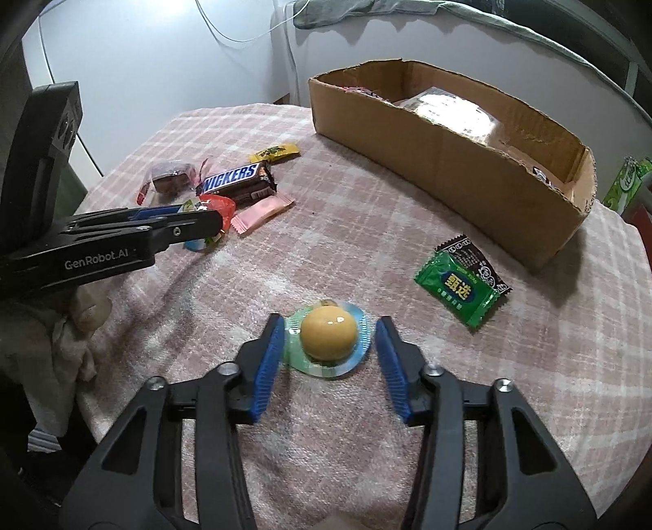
Estimate the camera's range to the spot at (x=530, y=195).
=> 0.103 m
Which would the camera see as farther away: the spot at (x=514, y=175) or the spot at (x=351, y=239)?
=> The spot at (x=351, y=239)
How far is the spot at (x=178, y=295) from me, looking through this camera?
=> 0.145 m
